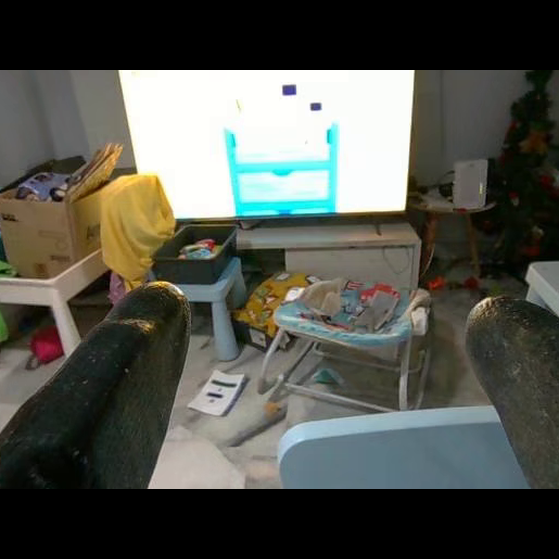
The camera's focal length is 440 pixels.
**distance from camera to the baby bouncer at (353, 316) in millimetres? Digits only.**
1460

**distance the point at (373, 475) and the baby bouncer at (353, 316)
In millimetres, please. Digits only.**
1050

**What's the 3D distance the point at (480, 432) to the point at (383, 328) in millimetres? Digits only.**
996

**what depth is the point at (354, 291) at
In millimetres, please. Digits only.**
1549

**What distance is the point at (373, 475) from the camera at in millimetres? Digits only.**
423

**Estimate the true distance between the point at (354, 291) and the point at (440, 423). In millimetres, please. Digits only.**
1151

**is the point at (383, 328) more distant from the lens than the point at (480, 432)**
Yes.

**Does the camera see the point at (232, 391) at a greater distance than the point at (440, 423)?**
Yes.

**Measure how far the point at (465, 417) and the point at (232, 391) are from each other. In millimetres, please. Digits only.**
1074

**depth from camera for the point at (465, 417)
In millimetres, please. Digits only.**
412

